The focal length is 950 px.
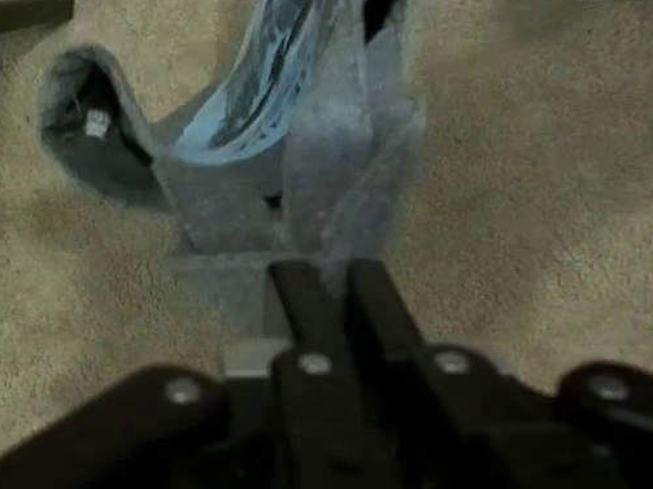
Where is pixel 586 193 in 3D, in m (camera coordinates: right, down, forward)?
(0.299, -0.060, 1.193)

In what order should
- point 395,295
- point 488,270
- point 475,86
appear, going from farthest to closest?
1. point 488,270
2. point 475,86
3. point 395,295

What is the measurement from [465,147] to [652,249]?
262 millimetres

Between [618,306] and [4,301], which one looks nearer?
[4,301]

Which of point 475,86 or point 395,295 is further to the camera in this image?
point 475,86

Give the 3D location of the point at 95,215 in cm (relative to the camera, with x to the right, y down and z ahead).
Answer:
(-28.1, -3.5, 113.0)

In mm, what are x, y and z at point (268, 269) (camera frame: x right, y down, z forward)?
(-11, 4, 169)

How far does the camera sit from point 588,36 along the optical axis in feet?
3.717

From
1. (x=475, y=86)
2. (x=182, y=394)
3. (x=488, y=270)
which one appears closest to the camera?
(x=182, y=394)

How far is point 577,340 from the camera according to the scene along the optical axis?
1252 mm

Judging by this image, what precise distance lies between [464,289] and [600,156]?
220 mm

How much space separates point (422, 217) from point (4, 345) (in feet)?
1.792

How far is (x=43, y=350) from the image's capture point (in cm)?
117.8

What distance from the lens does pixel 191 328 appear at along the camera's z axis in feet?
3.911

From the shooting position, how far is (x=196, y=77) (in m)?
1.091

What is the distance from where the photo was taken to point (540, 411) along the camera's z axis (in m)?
0.127

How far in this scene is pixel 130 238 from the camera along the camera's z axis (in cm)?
114.6

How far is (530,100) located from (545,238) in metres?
0.170

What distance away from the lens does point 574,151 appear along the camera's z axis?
1.175 m

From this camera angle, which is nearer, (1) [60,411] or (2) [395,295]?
(2) [395,295]

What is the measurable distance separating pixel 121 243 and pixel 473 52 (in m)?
0.468

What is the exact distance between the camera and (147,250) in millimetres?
1153

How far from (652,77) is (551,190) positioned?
0.540 ft
